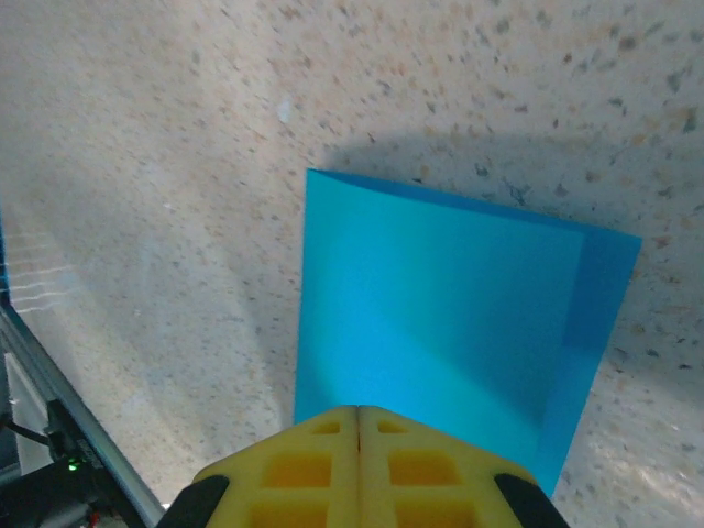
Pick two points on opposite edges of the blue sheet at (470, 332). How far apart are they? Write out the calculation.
Physical span ≈ 9.3 cm
Edge pixels: (302, 287), (597, 366)
Span in the image = √((597 - 302)² + (366 - 287)²) = 305 px
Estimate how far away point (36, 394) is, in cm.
50.6
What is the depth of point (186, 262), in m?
0.227
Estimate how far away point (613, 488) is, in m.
0.108
